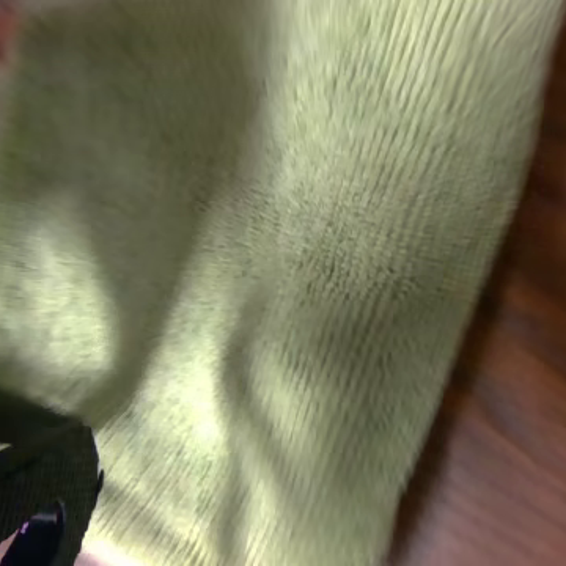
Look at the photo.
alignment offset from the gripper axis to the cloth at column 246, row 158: 0.023 m left, 0.046 m up.
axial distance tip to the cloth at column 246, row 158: 0.056 m.
